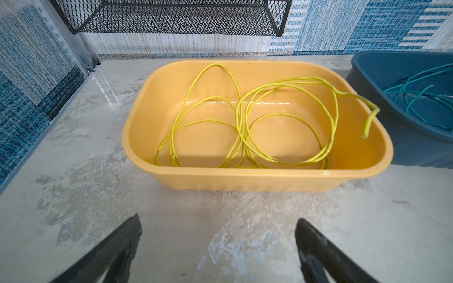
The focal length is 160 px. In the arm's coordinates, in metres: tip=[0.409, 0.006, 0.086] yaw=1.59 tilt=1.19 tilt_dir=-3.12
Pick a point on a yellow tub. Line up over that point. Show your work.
Yellow tub: at (359, 157)
Where the gripper would land: (216, 249)
Error right in the picture ≈ 0.141 m
Error up in the picture ≈ 0.062 m
Picture right, in the arm's axes = (cos(yaw), sin(yaw)) = (cos(1.59), sin(1.59)) = (-0.019, 1.000)
Picture up, in the arm's axes = (-sin(yaw), cos(yaw)) = (-1.000, -0.019)
Move = error right × picture right + error up × picture up = 0.141 × (-0.019, 1.000) + 0.062 × (-1.000, -0.019) = (-0.065, 0.140) m
Goal = tip + move = (0.409, 0.006) + (-0.065, 0.140) = (0.344, 0.146) m
Distance to move = √((-0.065)² + 0.140²) = 0.154 m
Lined up already (within 0.02 m)? 0.154 ≥ 0.02, so no
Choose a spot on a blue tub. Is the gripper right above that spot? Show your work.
Blue tub: at (379, 71)
Where the gripper would land: (216, 249)
Error right in the picture ≈ 0.266 m
Error up in the picture ≈ 0.216 m
Picture right, in the arm's axes = (cos(yaw), sin(yaw)) = (cos(1.59), sin(1.59)) = (-0.019, 1.000)
Picture up, in the arm's axes = (-sin(yaw), cos(yaw)) = (-1.000, -0.019)
Move = error right × picture right + error up × picture up = 0.266 × (-0.019, 1.000) + 0.216 × (-1.000, -0.019) = (-0.221, 0.262) m
Goal = tip + move = (0.409, 0.006) + (-0.221, 0.262) = (0.188, 0.268) m
Distance to move = √((-0.221)² + 0.262²) = 0.343 m
Lined up (within 0.02 m)? 0.343 ≥ 0.02, so no
